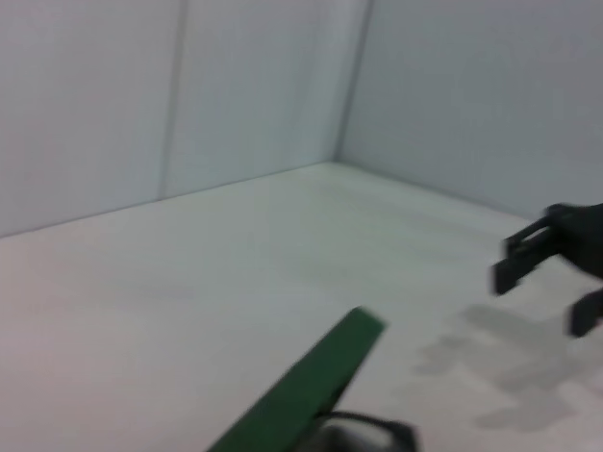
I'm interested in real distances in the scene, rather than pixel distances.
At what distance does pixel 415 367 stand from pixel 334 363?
0.17 metres

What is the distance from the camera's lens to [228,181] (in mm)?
653

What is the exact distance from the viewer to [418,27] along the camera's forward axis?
30.67 inches

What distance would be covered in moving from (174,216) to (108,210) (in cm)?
5.9

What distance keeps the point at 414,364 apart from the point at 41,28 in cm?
32.8

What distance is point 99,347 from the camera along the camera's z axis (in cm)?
32.7

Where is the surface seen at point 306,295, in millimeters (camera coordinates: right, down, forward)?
(4, 52, 438)

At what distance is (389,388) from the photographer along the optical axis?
1.131 feet

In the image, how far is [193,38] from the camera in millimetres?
519

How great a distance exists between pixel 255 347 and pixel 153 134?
0.806ft

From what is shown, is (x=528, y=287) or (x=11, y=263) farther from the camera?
(x=528, y=287)

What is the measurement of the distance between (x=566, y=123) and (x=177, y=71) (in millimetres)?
488

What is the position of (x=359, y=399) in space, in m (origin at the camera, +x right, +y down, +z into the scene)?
(0.032, 0.097, 0.328)

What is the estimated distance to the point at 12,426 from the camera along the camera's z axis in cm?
25.9

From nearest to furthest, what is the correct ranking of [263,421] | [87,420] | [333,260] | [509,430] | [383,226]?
[263,421]
[87,420]
[509,430]
[333,260]
[383,226]

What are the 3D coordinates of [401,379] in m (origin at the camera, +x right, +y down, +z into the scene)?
(0.060, 0.093, 0.356)

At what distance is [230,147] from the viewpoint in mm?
629

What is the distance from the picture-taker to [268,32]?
61.4 cm

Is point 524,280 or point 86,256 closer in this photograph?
point 86,256

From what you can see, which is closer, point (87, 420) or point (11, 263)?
point (87, 420)

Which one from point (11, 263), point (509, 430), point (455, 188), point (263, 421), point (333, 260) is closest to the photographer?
point (263, 421)

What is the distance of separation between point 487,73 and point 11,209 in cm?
58.6

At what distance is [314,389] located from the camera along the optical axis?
0.19 m
